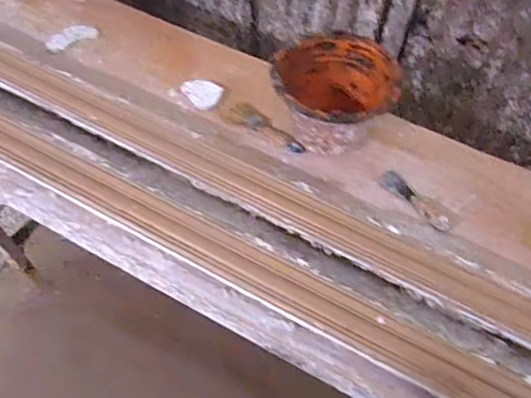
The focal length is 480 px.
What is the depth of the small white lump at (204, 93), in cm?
108.6
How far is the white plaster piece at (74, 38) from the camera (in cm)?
116.1
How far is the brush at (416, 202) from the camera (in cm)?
95.6
